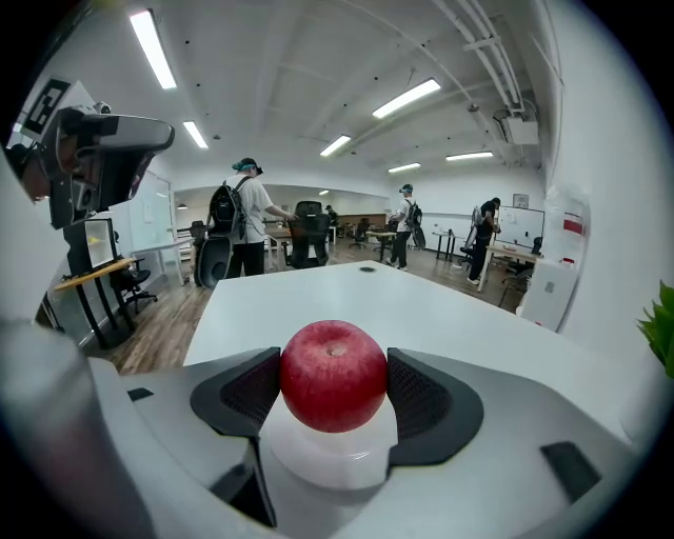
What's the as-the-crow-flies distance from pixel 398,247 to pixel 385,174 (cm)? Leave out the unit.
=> 429.5
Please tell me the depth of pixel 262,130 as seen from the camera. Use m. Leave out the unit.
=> 3.194
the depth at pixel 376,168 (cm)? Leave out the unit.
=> 555.1
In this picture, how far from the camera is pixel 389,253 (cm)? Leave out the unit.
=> 484.6
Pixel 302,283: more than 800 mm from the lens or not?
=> No
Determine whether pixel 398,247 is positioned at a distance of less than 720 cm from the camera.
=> Yes
